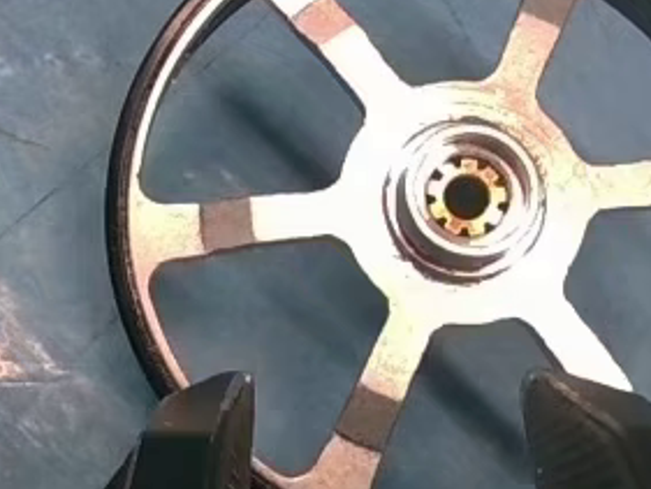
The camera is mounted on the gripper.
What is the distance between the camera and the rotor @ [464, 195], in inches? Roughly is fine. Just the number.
4
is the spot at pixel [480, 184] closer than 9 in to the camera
Yes.
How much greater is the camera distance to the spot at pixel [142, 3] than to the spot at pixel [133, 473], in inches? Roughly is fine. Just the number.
3
